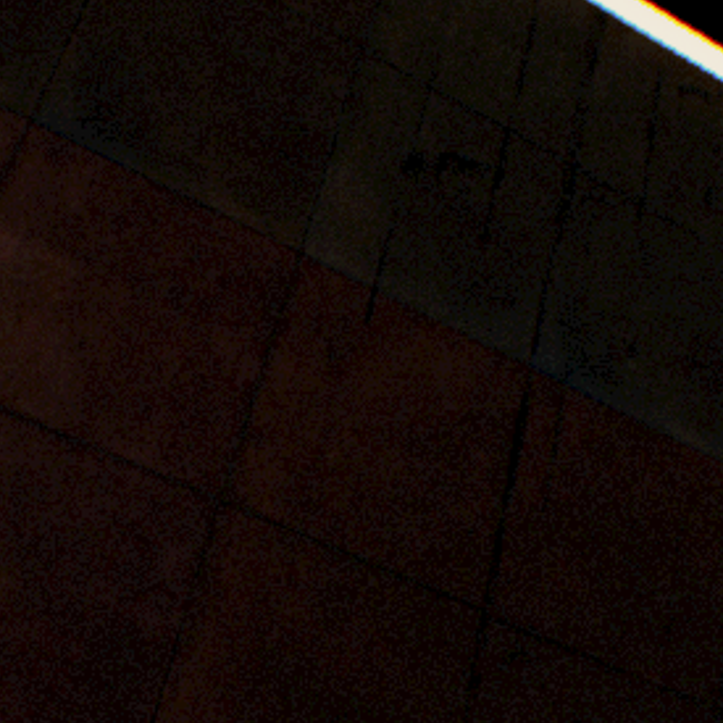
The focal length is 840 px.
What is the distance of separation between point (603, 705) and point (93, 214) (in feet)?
11.8

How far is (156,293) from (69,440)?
0.91 metres

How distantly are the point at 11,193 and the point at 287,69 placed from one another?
1884 millimetres

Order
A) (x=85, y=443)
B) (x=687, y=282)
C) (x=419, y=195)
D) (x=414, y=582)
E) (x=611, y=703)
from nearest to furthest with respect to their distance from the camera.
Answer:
(x=85, y=443)
(x=414, y=582)
(x=611, y=703)
(x=419, y=195)
(x=687, y=282)

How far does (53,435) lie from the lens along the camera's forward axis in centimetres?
361

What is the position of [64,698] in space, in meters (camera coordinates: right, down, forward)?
(-1.21, 1.38, 3.16)

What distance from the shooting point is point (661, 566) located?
5064 millimetres

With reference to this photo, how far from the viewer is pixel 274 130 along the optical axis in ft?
16.3

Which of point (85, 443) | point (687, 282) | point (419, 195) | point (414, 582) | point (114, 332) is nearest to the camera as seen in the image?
point (85, 443)

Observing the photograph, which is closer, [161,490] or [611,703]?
[161,490]

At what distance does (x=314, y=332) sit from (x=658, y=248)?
2646 mm

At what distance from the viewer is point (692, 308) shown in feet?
19.8

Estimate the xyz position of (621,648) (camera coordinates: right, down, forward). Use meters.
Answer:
(1.35, 1.55, 4.70)

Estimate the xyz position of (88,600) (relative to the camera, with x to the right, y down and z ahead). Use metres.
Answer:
(-1.17, 1.02, 3.38)

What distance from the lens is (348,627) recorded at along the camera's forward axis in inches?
156

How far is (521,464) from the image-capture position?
4.87 m

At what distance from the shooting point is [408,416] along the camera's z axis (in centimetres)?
463

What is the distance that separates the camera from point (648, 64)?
6817mm

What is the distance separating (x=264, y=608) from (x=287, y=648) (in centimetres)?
21

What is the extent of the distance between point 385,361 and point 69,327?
1.70 metres

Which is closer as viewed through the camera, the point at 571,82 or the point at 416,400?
the point at 416,400

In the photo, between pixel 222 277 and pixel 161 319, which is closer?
pixel 161 319

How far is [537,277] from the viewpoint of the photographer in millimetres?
5492
